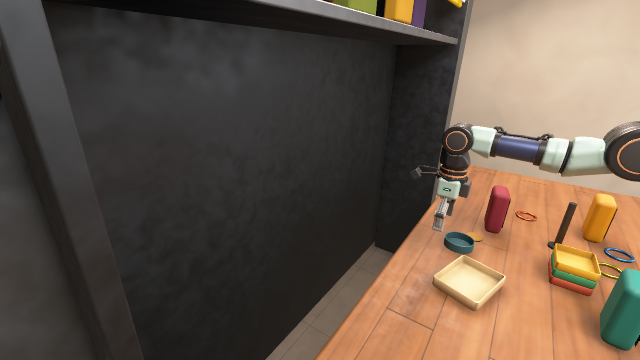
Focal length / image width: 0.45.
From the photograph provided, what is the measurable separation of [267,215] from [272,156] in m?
0.234

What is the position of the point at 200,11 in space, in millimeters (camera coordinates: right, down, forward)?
(-238, -335, 595)

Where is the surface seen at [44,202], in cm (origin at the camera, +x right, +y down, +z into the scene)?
(-26.2, 2.1, 28.5)

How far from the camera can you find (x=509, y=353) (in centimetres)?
61.5

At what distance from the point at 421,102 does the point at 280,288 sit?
133.6 centimetres

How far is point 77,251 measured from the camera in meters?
0.280

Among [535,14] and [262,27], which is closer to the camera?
[262,27]

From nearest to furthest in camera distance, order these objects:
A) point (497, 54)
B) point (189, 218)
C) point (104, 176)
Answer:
point (104, 176), point (189, 218), point (497, 54)

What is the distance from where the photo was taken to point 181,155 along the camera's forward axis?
0.803 meters

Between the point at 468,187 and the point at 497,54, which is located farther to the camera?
the point at 497,54

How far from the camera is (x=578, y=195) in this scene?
4.464 ft

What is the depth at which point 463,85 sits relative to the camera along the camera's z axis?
255.2 cm

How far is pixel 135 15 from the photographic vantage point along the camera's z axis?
0.638 meters

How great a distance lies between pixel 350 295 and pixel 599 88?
223.1cm

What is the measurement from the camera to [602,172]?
1.881 feet

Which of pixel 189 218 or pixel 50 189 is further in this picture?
pixel 189 218

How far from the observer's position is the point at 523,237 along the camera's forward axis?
3.357 ft

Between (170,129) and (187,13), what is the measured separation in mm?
277

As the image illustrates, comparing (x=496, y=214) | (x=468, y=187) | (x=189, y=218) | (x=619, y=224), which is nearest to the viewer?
(x=468, y=187)

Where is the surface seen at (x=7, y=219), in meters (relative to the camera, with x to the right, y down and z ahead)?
(-0.291, 0.037, 0.279)

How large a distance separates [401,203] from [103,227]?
1.982 metres

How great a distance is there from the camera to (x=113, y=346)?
0.331 m

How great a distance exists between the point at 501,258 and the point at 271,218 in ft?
2.627
